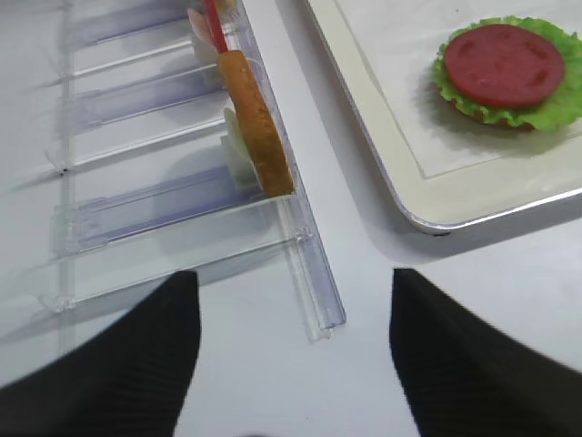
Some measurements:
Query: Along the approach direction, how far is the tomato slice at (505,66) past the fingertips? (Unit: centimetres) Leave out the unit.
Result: 23.3
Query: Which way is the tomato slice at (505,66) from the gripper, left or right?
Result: right
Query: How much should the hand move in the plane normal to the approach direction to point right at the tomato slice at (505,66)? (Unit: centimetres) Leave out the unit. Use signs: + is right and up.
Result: 15.5, 4.0
